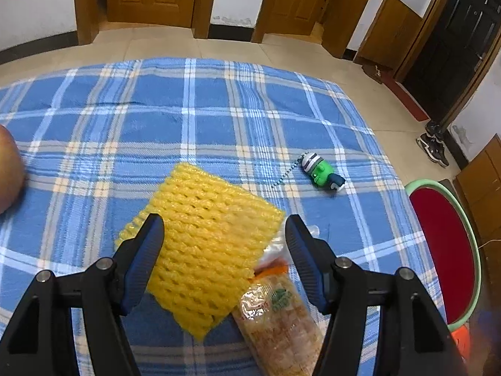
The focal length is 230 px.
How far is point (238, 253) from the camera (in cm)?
11.0
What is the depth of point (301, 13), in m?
1.844
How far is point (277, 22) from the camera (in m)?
1.833
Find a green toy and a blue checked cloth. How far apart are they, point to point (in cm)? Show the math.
Green toy: at (315, 166), depth ≈ 18.6 cm
Blue checked cloth: at (98, 135), depth ≈ 17.9 cm
Gap in the image plane ≈ 19.2 cm
Depth gap = 18.6 − 17.9 = 0.7 cm
Total distance = √(gap in the image plane² + depth gap²) = √(19.2² + 0.7²) = 19.2 cm
